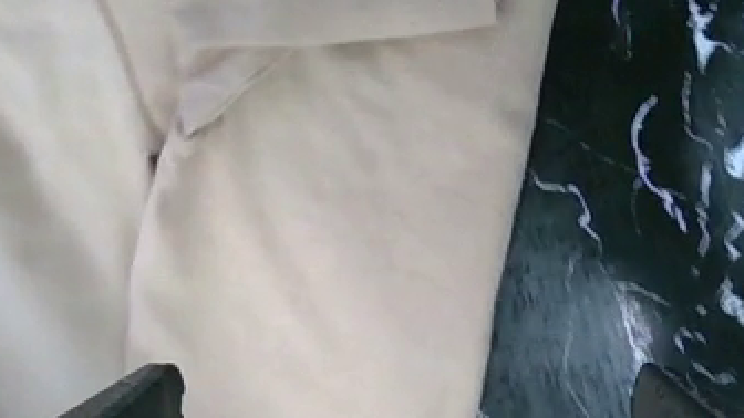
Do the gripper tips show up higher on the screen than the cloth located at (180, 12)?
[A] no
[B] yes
A
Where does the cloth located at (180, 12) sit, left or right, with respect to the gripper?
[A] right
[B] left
B
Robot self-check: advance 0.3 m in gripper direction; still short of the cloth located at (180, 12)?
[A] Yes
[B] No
B
